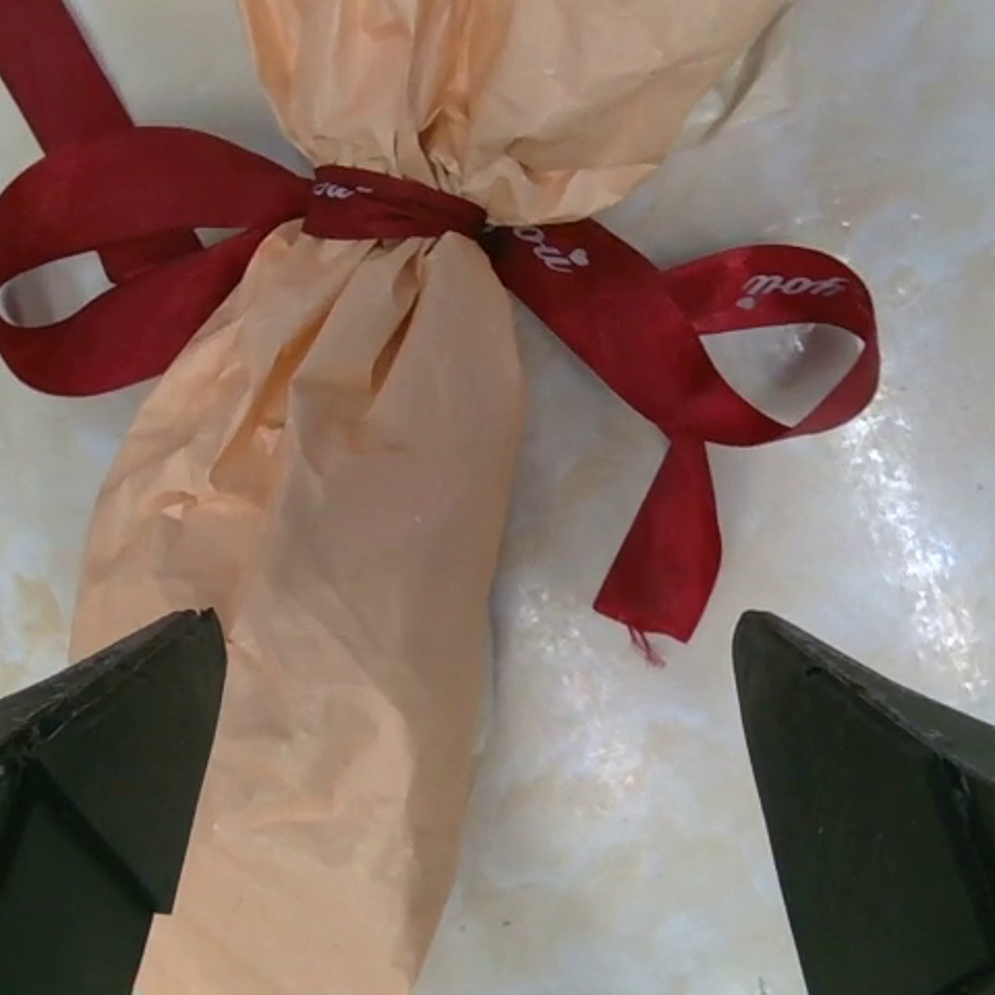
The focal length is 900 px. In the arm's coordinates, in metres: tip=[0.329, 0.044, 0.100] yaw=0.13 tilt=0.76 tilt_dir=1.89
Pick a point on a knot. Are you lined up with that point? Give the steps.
Knot: at (367, 206)
Where the gripper would land if lowered straight down: (533, 542)
Offset right in the picture ~ -0.026 m
Offset up in the picture ~ 0.074 m
Picture right, in the arm's axes = (cos(yaw), sin(yaw)) = (cos(0.13), sin(0.13)) = (0.992, 0.130)
Picture up, in the arm's axes = (-sin(yaw), cos(yaw)) = (-0.130, 0.992)
Move = offset right * picture right + offset up * picture up = -0.026 * (0.992, 0.130) + 0.074 * (-0.130, 0.992) = (-0.035, 0.070) m
Goal = tip + move = (0.329, 0.044) + (-0.035, 0.070) = (0.294, 0.114) m
Distance to move = sqrt((-0.035)**2 + 0.070**2) = 0.078 m
Lined up (within 0.02 m)? 0.078 >= 0.02, so no
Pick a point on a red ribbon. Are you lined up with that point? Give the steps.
Red ribbon: at (129, 185)
Where the gripper would land if lowered straight down: (533, 542)
Offset right in the picture ~ -0.091 m
Offset up in the picture ~ 0.085 m
Picture right, in the arm's axes = (cos(yaw), sin(yaw)) = (cos(0.13), sin(0.13)) = (0.992, 0.130)
Picture up, in the arm's axes = (-sin(yaw), cos(yaw)) = (-0.130, 0.992)
Move = offset right * picture right + offset up * picture up = -0.091 * (0.992, 0.130) + 0.085 * (-0.130, 0.992) = (-0.101, 0.072) m
Goal = tip + move = (0.329, 0.044) + (-0.101, 0.072) = (0.228, 0.116) m
Distance to move = sqrt((-0.101)**2 + 0.072**2) = 0.124 m
Lined up (within 0.02 m)? 0.124 >= 0.02, so no
